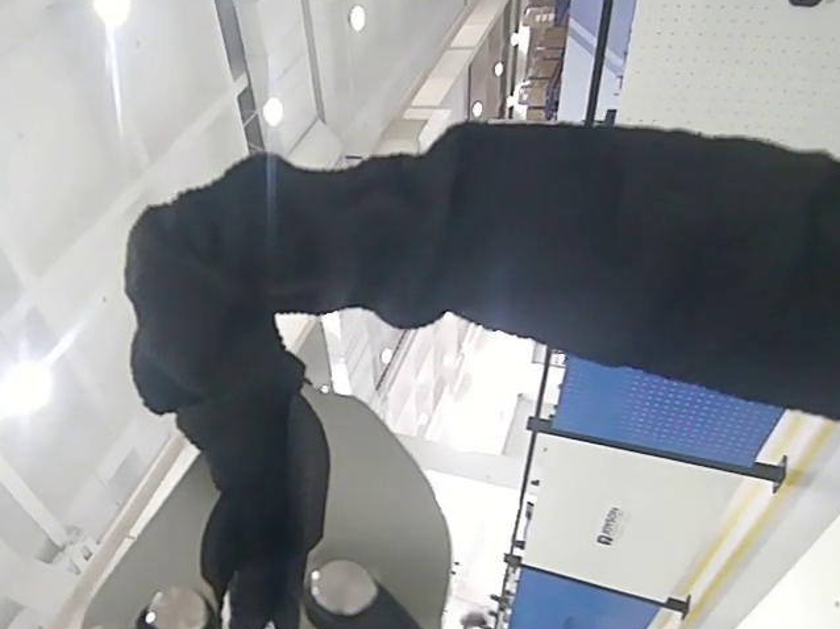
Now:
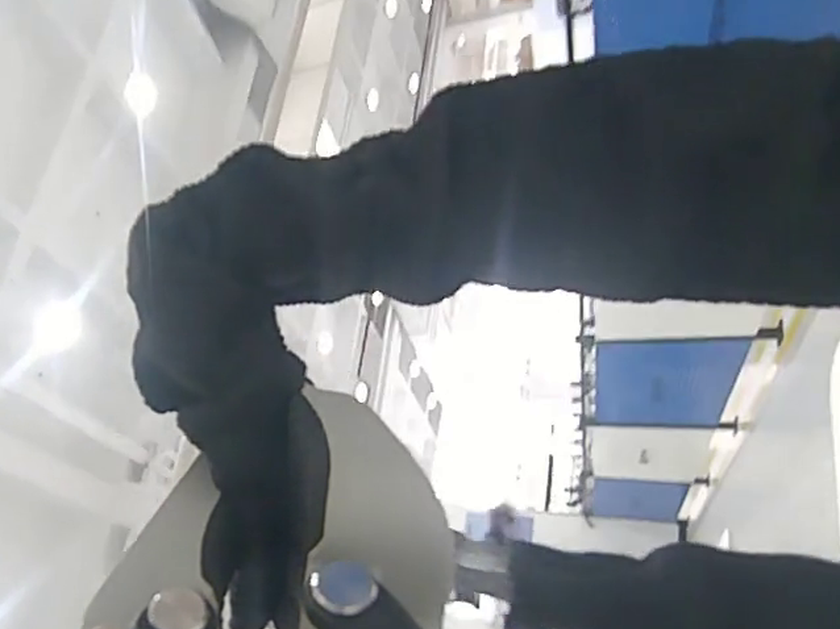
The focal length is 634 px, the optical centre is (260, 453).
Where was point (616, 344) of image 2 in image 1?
[539, 572]
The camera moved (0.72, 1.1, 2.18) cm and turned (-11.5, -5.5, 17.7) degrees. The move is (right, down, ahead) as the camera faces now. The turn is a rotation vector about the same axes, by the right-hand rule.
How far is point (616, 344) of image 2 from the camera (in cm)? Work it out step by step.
In image 1: (539, 572)
Lens distortion: small
With the camera's turn undone = (539, 572) rotated by (11.5, 5.5, -17.7) degrees = (618, 344)
Shift in x = 618 − 616 = 2 px, too small to triangulate
Depth by eye ≈ 383.9 cm
